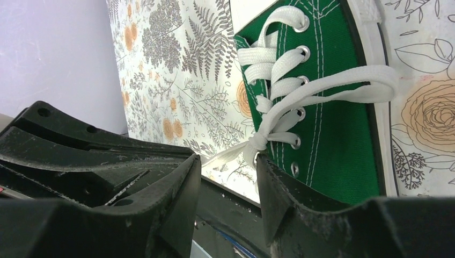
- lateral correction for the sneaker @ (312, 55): right
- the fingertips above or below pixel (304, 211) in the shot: above
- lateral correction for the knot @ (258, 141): right
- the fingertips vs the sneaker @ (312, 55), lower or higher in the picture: lower
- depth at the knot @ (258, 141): 136mm
